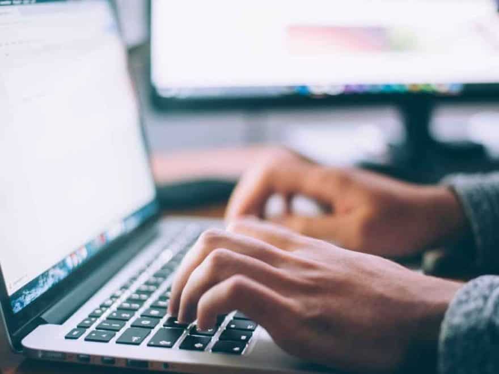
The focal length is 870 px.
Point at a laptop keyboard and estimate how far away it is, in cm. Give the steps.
Location: (150, 311)
Edges: (97, 306), (256, 323)
Span in the image = sqrt((256 - 97)**2 + (323 - 306)**2) = 160 px
Actual span ~ 9.8 cm
Depth = focal length * actual span / span in the image = 870 * 9.8 / 160 = 53.3 cm
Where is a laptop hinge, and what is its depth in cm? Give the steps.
Location: (96, 280)
Edges: (45, 322), (156, 228)
Span in the image = sqrt((156 - 45)**2 + (322 - 228)**2) = 145 px
Actual span ~ 10.0 cm
Depth = focal length * actual span / span in the image = 870 * 10.0 / 145 = 60.0 cm
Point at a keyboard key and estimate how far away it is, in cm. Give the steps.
Location: (165, 338)
Edges: (147, 344), (183, 331)
Span in the image = sqrt((183 - 147)**2 + (344 - 331)**2) = 38 px
Actual span ~ 2.3 cm
Depth = focal length * actual span / span in the image = 870 * 2.3 / 38 = 52.7 cm
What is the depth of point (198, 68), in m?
0.89
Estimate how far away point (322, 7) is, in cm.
88.6
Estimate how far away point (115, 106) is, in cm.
71.1
